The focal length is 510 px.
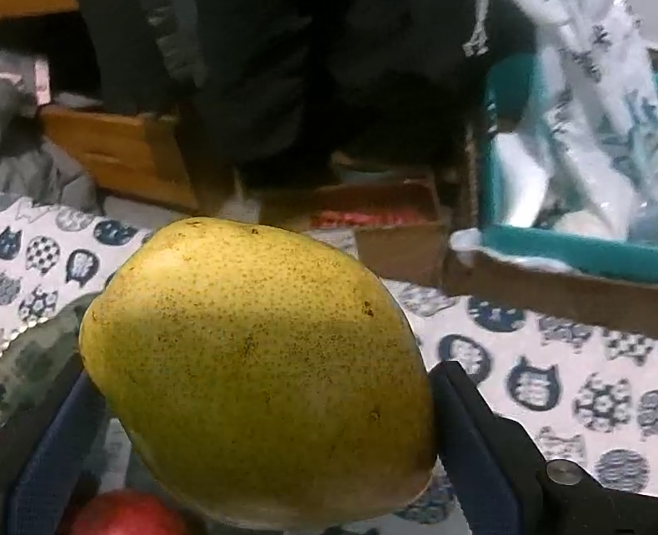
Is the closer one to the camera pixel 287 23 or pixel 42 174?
pixel 287 23

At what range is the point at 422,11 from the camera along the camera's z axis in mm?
459

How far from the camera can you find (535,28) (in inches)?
15.27

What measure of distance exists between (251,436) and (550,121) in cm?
45.0

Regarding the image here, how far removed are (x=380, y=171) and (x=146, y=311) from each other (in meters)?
0.712

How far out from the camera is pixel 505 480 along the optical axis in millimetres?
77

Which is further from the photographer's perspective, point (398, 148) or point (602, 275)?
point (398, 148)

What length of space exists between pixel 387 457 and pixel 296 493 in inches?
0.75

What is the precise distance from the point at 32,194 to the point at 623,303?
2.955 feet

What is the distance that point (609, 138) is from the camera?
1.397ft

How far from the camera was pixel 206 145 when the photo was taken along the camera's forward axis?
2.719 feet

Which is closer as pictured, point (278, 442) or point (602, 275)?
point (278, 442)

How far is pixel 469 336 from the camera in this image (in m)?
0.318

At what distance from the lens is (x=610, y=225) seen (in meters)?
0.433

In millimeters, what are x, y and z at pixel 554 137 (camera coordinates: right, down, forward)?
(218, -119, 448)

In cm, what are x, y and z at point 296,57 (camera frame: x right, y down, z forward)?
(-2.9, -21.1, 48.9)

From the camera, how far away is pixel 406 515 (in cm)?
25.6

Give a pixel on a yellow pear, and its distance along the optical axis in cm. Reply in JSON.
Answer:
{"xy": [253, 378], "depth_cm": 8.8}
